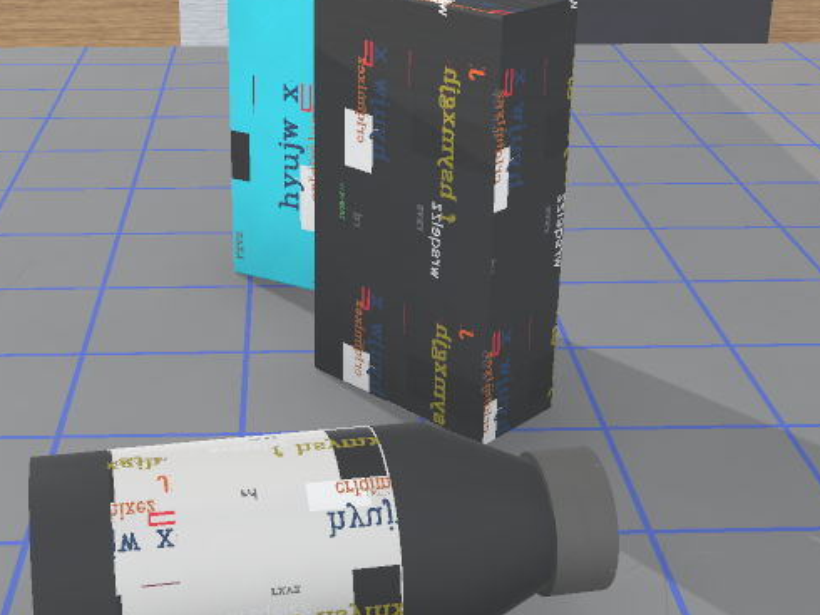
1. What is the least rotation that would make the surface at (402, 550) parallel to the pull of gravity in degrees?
30
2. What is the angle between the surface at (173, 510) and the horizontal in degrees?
31
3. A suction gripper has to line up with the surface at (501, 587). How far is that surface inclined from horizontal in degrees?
87
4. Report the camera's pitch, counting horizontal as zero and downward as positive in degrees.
25
